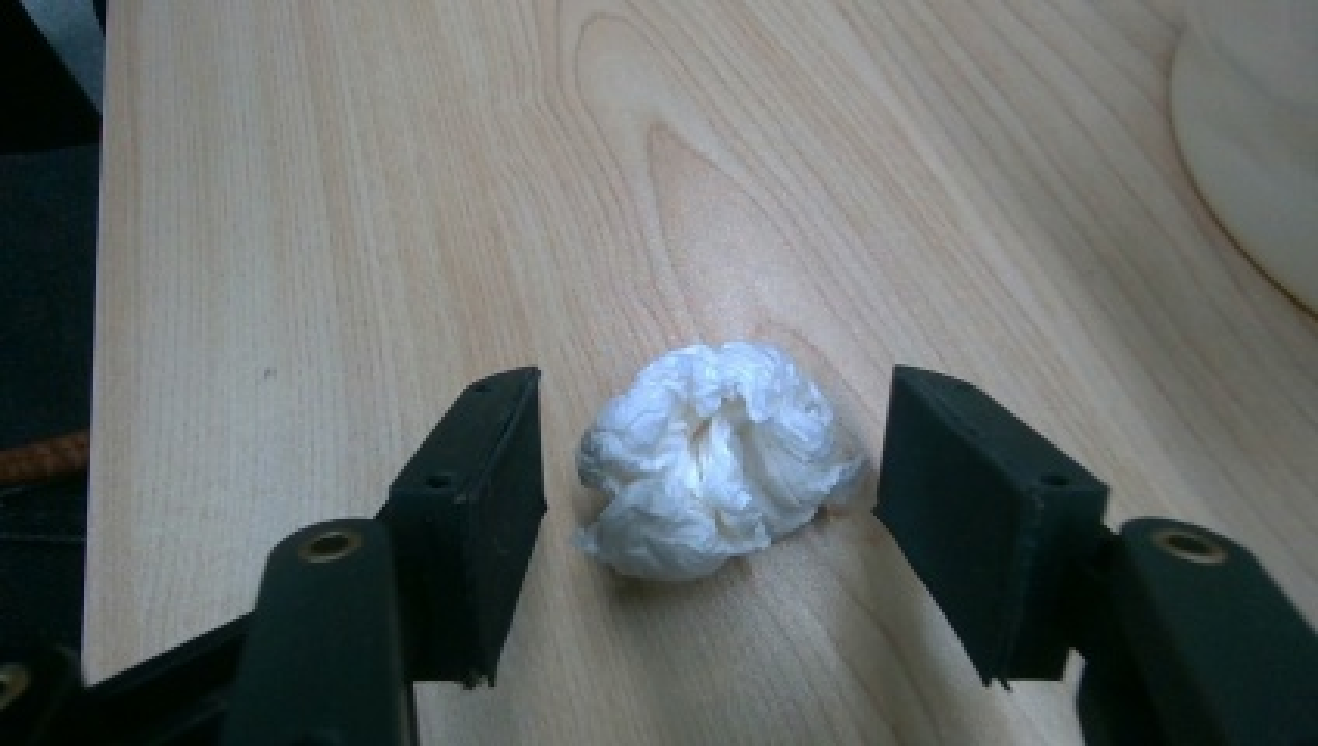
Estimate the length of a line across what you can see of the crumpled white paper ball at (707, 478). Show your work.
Real span ≈ 3.3 cm
Edge pixels: (646, 367), (748, 552)
Span in pixels = sqrt((748 - 646)^2 + (552 - 367)^2) = 211 px
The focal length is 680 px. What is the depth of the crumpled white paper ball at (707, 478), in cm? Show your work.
Distance from the camera = focal length * real span / span in pixels = 680 * 3.3 / 211 = 10.6 cm
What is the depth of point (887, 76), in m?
0.157
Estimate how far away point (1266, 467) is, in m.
0.113
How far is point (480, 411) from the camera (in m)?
0.084
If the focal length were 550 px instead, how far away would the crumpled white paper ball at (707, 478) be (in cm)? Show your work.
Distance from the camera = focal length * real span / span in pixels = 550 * 3.3 / 211 = 8.6 cm
